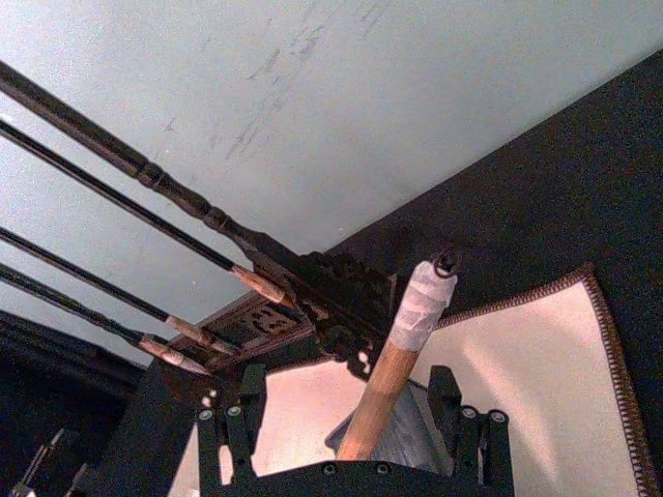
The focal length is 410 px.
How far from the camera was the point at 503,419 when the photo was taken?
133mm

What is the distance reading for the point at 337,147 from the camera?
37.5 cm

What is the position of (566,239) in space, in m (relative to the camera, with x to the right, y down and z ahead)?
(0.137, -0.005, 0.235)

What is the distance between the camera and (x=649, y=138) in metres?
0.227

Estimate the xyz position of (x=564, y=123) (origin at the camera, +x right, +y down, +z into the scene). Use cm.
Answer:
(16.6, -8.9, 28.6)

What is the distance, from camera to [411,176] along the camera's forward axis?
383 mm

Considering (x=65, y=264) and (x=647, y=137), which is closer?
(x=647, y=137)

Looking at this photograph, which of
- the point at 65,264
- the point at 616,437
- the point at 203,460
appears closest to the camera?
the point at 203,460

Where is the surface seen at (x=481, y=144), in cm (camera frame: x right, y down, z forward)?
(12.7, -8.8, 34.0)

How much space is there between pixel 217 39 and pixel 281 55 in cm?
5.2

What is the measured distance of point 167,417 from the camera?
0.633 m

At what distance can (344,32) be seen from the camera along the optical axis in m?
0.292

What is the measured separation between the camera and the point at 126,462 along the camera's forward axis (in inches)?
26.96

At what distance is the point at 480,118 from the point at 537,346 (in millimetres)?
190

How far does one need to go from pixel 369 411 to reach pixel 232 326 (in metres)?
0.201

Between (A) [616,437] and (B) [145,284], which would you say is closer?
(A) [616,437]

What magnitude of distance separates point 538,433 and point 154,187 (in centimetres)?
22.6

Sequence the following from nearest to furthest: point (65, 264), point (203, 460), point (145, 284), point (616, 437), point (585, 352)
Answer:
point (203, 460)
point (616, 437)
point (585, 352)
point (65, 264)
point (145, 284)

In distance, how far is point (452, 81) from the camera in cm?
30.4

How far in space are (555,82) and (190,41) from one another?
27.8 cm

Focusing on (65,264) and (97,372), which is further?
(97,372)

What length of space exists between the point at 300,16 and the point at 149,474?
23.53 inches

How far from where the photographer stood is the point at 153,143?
417 mm
